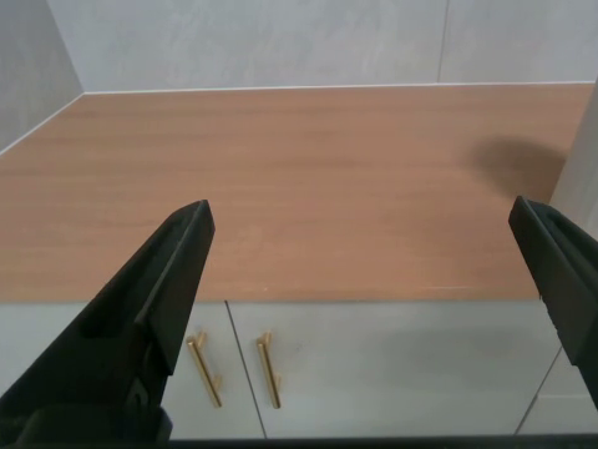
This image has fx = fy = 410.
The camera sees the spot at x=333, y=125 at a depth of 72 cm.
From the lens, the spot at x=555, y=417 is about 58 cm away.
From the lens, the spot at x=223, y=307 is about 43 cm away.
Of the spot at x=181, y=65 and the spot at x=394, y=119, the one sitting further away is the spot at x=181, y=65.
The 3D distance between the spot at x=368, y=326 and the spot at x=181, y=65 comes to 71 cm.
